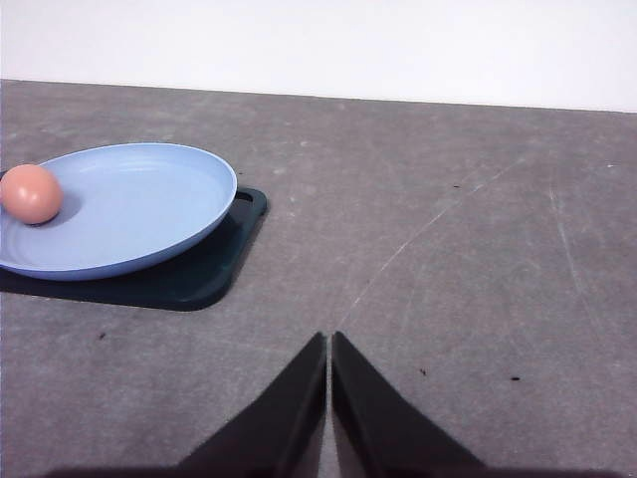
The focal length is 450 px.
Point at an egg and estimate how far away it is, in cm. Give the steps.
Location: (32, 194)
Edges: (31, 164), (31, 223)
Size in pixels = 223 - 164 = 59 px
Physical size ≈ 4.9 cm
Distance from the camera = focal length × physical size / size in pixels = 450 × 4.9 / 59 = 37.4 cm
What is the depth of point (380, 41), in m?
0.662
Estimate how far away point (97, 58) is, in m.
0.706
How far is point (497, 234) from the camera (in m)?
0.392
